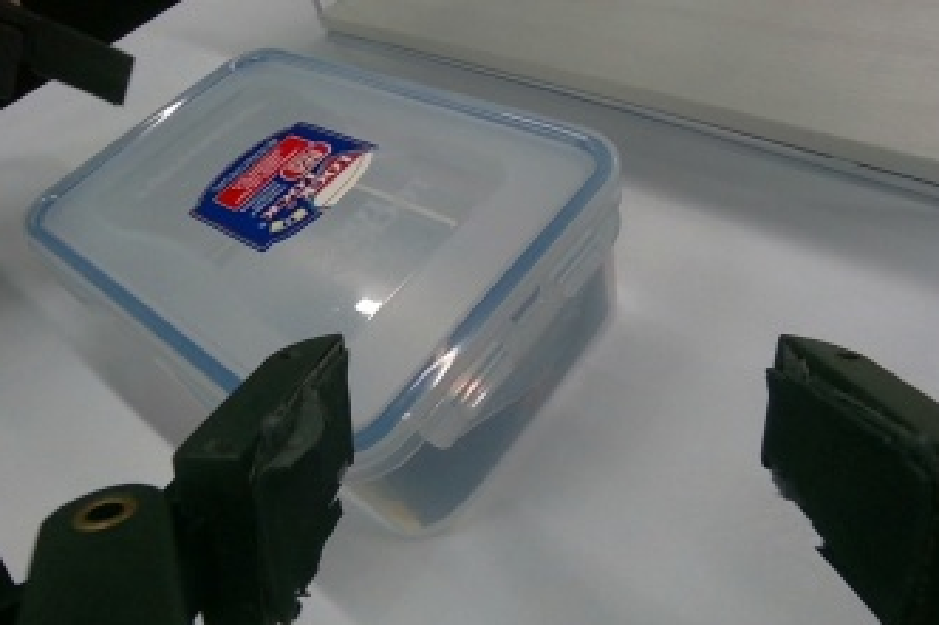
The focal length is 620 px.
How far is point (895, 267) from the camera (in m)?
0.211
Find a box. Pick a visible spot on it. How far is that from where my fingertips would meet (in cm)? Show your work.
Where the fingertips would meet: at (553, 374), depth ~ 11.2 cm
Box: at (329, 199), depth ~ 18.5 cm
Forward = object depth - fingertip depth = 18.5 - 11.2 = 7.3 cm
Right of the fingertips ~ -6.2 cm
Down from the fingertips ~ -4.9 cm
Total distance = sqrt(forward**2 + right**2 + down**2) = sqrt(7.3**2 + (-6.2)**2 + (-4.9)**2) = 10.8 cm
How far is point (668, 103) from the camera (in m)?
0.275
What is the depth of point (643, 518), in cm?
18.0
